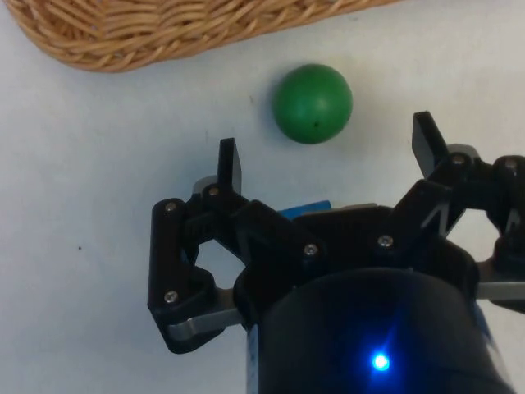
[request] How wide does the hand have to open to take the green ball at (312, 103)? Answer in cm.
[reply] approx. 4.2 cm
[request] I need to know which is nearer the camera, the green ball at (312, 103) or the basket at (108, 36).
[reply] the basket
